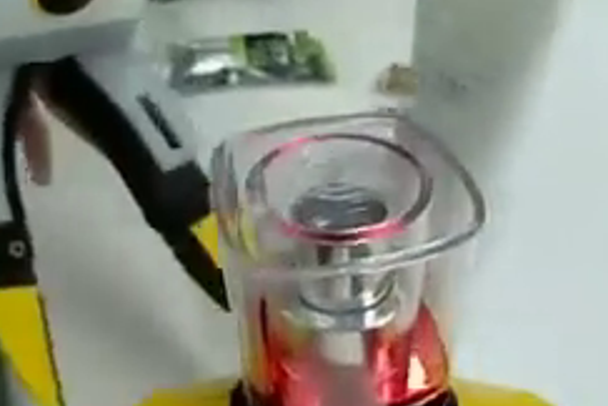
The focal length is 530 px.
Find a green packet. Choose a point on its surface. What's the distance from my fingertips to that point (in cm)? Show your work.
Where the fingertips would meet: pixel (393, 367), depth: about 12.8 cm
Green packet: pixel (271, 58), depth: about 50.9 cm
Forward = object depth - fingertip depth = 50.9 - 12.8 = 38.1 cm
Right of the fingertips: about -8.7 cm
Down from the fingertips: about -14.5 cm
Straight-line distance = sqrt(forward^2 + right^2 + down^2) = sqrt(38.1^2 + (-8.7)^2 + (-14.5)^2) = 41.7 cm
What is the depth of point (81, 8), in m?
0.159
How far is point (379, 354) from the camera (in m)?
0.083
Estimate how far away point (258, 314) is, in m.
0.082
